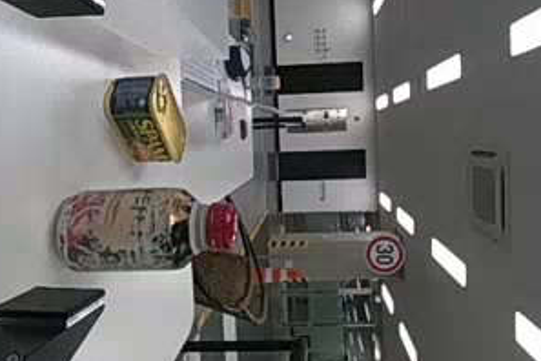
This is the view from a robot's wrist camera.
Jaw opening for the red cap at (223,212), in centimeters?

Around 2.2 cm

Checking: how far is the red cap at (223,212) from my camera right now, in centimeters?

Around 30.7 cm

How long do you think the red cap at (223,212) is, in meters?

Around 0.036 m

